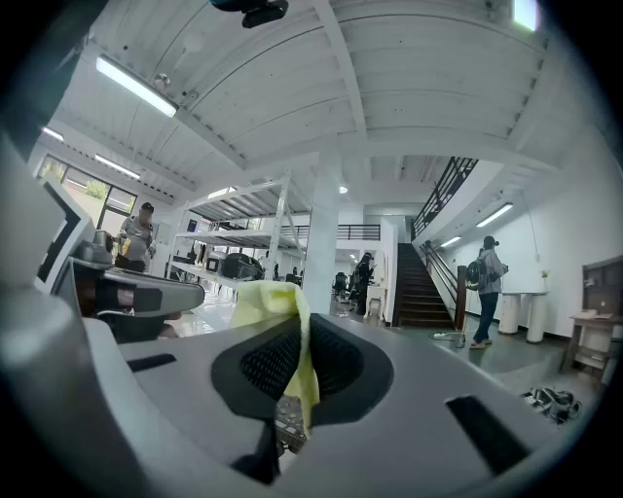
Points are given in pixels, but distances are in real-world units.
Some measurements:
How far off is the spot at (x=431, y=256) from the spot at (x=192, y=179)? Approximately 6.99 m.
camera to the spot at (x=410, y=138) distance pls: Approximately 1.26 m.
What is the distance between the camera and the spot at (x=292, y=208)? Approximately 1.59 m.
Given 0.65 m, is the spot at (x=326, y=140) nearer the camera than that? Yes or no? No.
